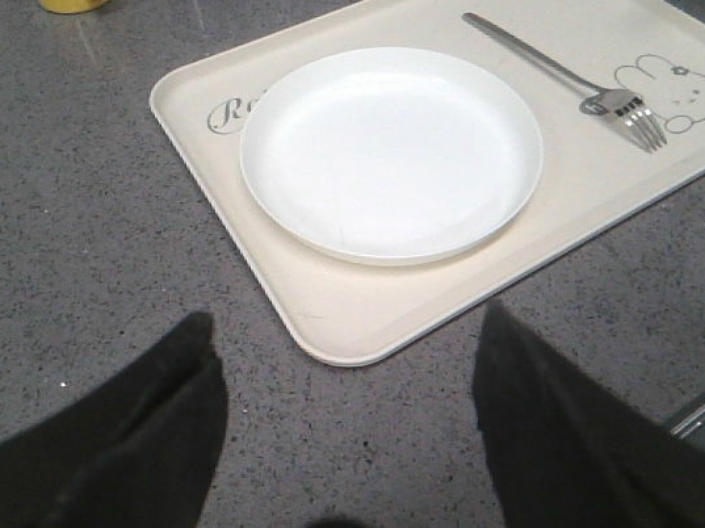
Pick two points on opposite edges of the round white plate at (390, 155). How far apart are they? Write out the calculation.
Physical size ≈ 18.0 cm
Edge pixels: (240, 156), (541, 156)
Size in pixels = 541 − 240 = 301 px
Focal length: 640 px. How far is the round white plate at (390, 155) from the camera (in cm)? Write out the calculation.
Depth = focal length × physical size ÷ size in pixels = 640 × 18.0 ÷ 301 = 38.3 cm
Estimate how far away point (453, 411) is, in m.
0.30
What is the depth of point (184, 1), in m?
0.53
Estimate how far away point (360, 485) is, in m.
0.28
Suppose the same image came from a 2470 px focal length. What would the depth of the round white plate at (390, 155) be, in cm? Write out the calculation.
Depth = focal length × physical size ÷ size in pixels = 2470 × 18.0 ÷ 301 = 147.7 cm
